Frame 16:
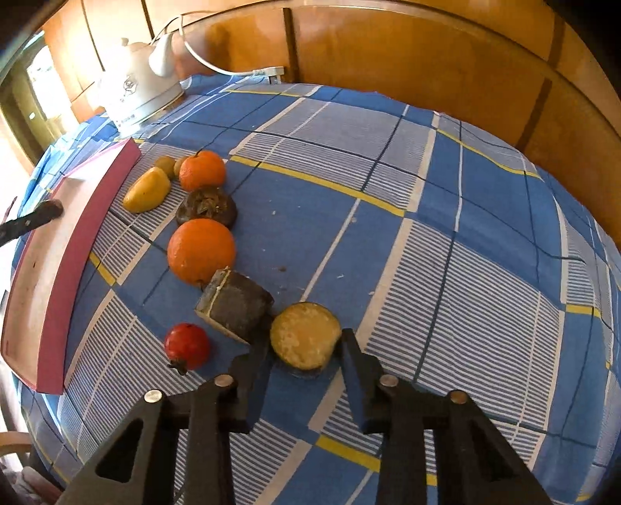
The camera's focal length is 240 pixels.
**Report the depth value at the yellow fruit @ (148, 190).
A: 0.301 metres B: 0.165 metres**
B

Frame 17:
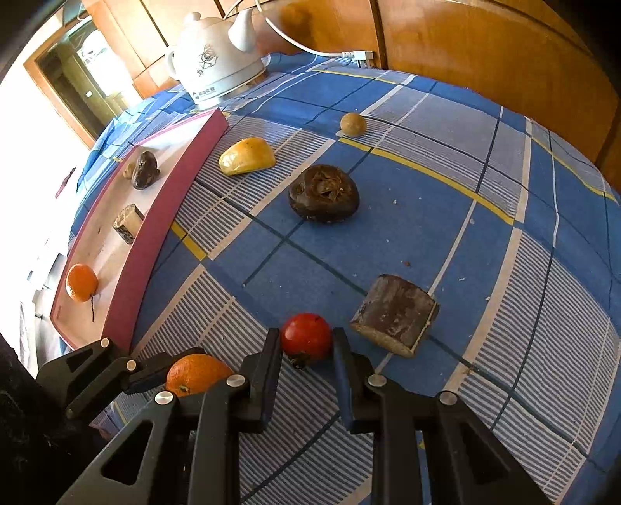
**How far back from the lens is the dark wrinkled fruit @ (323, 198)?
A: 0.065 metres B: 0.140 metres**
B

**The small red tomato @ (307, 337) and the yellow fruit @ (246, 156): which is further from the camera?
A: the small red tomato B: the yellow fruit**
B

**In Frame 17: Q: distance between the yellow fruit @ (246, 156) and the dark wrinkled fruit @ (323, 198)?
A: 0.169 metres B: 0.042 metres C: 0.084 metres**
C

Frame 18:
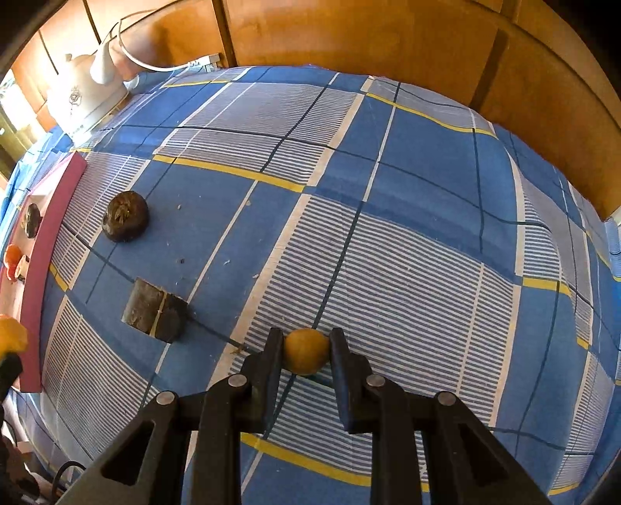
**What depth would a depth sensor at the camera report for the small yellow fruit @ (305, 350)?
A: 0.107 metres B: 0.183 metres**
A

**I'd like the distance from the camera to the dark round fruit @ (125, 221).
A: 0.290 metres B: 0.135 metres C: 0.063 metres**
B

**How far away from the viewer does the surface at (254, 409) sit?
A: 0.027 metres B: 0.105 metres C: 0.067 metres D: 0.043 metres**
C

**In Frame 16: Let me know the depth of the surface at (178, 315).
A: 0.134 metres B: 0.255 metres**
A

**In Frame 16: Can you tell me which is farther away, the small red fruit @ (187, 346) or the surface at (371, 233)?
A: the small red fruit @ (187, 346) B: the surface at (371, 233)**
B

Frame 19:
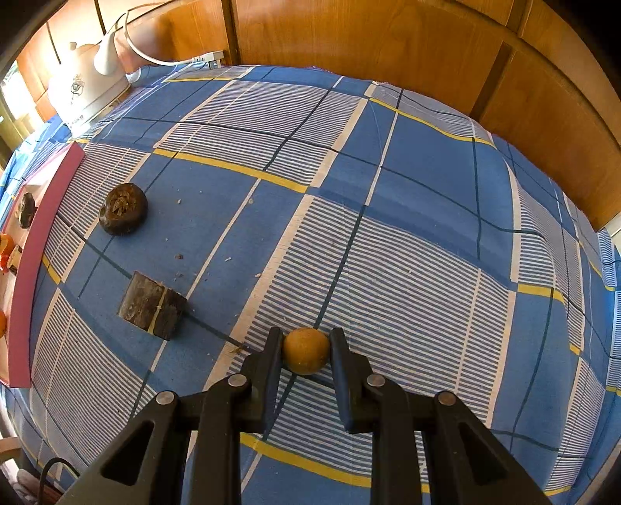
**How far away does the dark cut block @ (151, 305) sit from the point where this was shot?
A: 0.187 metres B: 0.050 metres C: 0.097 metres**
C

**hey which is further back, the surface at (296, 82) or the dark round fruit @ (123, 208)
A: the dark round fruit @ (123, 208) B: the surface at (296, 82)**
B

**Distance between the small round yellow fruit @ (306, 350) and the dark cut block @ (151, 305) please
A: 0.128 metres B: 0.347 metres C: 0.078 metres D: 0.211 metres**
C

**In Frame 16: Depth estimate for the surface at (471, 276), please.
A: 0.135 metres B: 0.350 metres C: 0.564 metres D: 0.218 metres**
A

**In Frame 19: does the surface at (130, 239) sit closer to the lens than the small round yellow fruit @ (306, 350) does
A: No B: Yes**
A

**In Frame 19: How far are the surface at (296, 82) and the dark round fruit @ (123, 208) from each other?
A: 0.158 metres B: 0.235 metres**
B

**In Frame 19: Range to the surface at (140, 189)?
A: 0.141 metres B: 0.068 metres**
A

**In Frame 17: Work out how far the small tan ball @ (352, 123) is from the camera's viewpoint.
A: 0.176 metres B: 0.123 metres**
A

